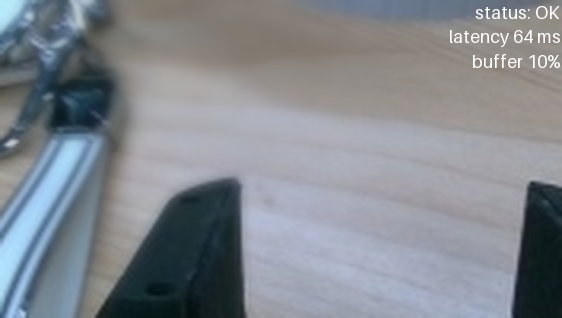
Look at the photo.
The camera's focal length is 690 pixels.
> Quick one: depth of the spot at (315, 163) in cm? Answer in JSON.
{"estimate_cm": 16.2}
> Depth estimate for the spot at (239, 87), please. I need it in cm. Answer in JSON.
{"estimate_cm": 17.8}
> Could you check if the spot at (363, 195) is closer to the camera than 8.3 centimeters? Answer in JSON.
{"estimate": false}
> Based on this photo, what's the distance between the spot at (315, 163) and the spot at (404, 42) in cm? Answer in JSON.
{"estimate_cm": 4.3}
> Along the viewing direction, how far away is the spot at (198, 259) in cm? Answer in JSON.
{"estimate_cm": 8.0}
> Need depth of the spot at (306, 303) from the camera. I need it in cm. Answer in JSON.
{"estimate_cm": 14.3}
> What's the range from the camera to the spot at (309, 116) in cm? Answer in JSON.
{"estimate_cm": 17.0}
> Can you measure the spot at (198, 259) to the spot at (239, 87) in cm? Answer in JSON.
{"estimate_cm": 10.2}
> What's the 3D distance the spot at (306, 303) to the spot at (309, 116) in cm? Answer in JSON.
{"estimate_cm": 4.9}
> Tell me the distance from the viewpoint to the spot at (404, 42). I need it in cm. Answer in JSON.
{"estimate_cm": 18.0}
